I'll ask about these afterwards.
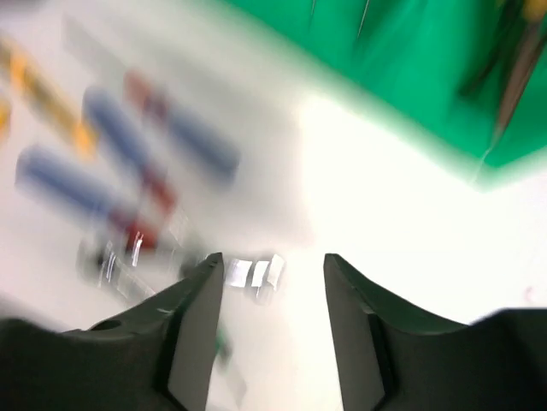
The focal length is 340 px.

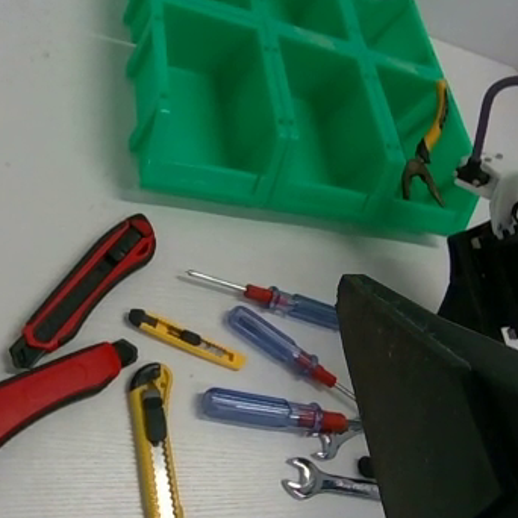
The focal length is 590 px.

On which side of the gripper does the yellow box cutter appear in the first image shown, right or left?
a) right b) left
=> b) left
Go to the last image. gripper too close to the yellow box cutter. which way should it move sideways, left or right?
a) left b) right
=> b) right
